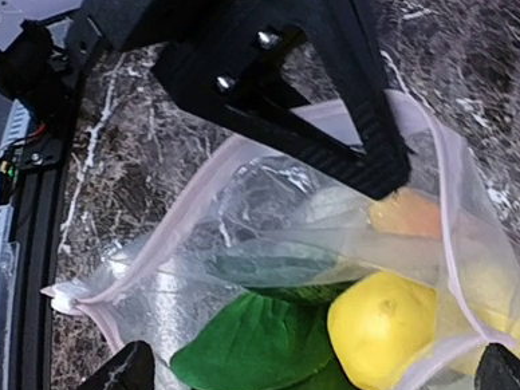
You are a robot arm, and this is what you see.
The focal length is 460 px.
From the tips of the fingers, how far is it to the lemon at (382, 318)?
10.6 cm
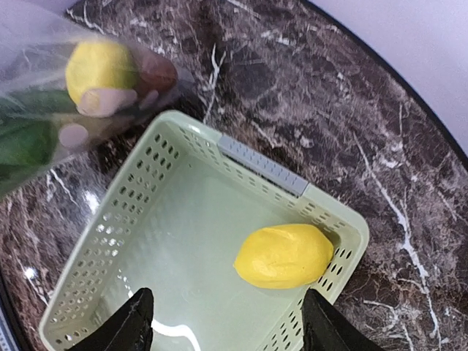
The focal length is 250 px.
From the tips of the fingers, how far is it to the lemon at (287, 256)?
11.0 cm
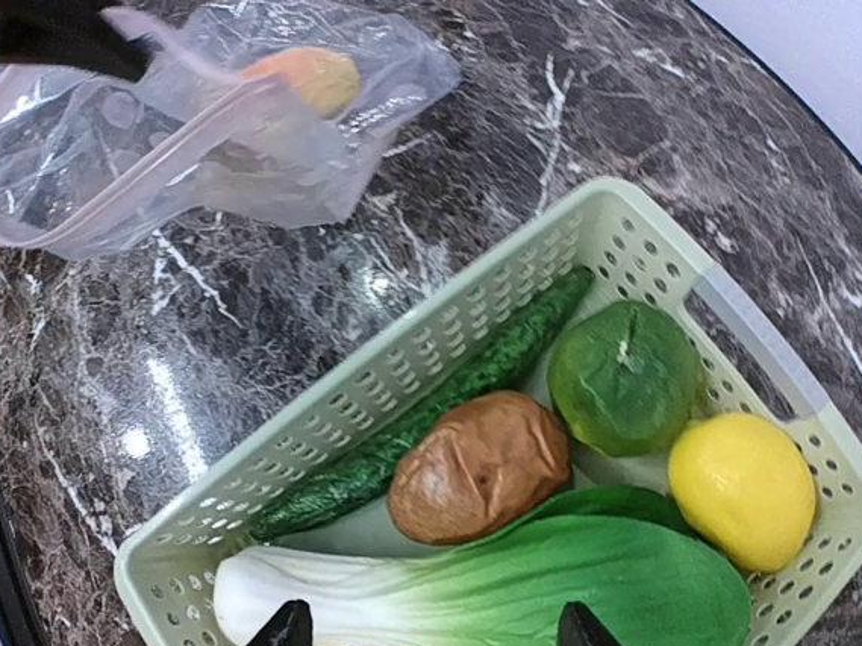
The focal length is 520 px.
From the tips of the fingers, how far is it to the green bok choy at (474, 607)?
10.6 cm
